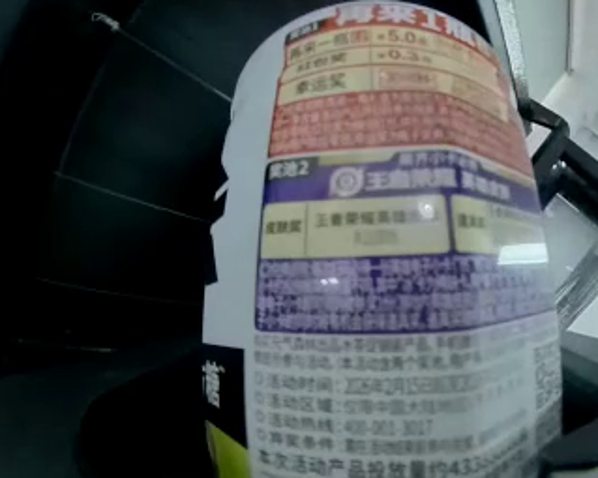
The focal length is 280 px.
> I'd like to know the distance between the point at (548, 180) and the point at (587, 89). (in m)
About 2.85 m
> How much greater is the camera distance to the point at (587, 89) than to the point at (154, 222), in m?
About 1.00 m
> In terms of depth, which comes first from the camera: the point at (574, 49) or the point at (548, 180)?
The point at (548, 180)
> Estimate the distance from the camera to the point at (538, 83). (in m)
About 1.38 m
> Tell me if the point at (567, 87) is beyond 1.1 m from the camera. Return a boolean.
True
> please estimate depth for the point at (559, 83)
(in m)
About 1.49 m
